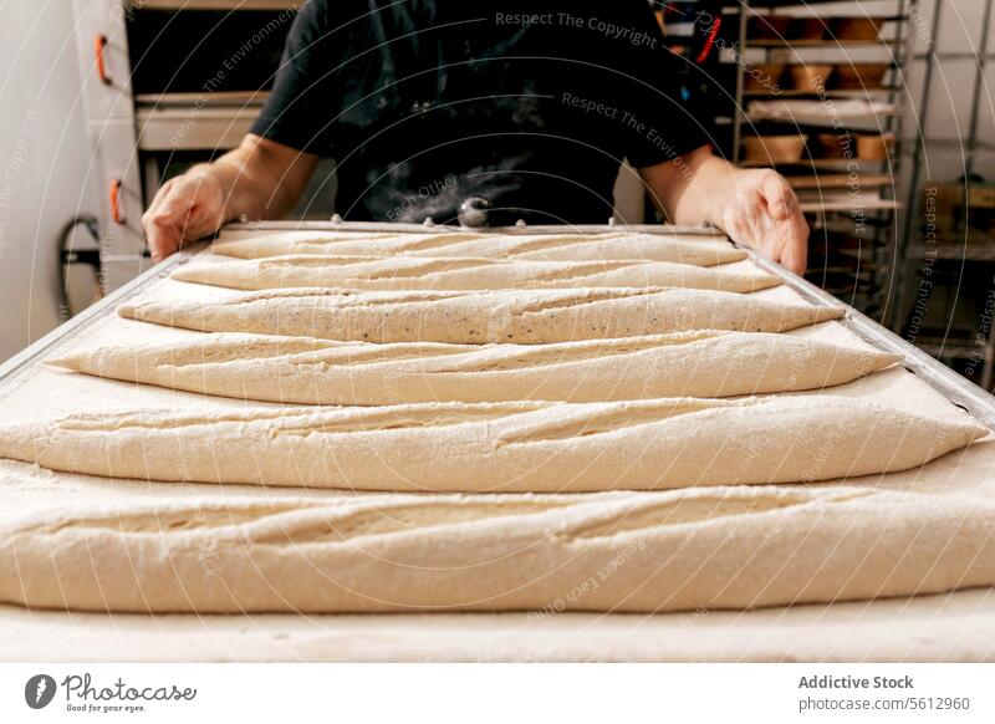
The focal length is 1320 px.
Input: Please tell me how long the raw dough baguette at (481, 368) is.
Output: 550 mm
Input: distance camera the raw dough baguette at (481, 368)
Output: 861 mm
